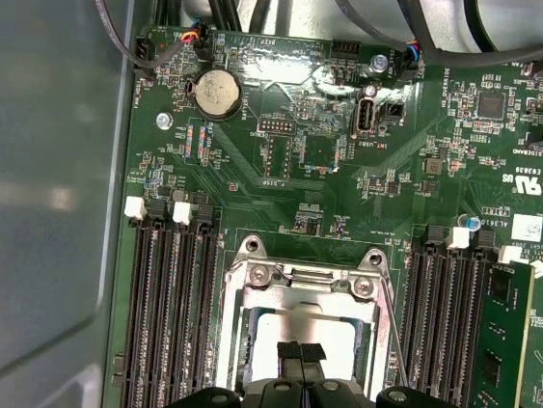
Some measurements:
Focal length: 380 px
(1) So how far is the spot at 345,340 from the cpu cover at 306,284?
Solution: around 3.0 centimetres
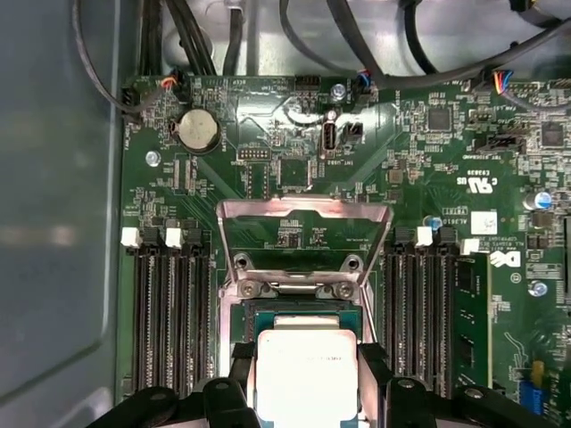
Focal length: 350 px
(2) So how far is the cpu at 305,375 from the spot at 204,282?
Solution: around 6.6 centimetres
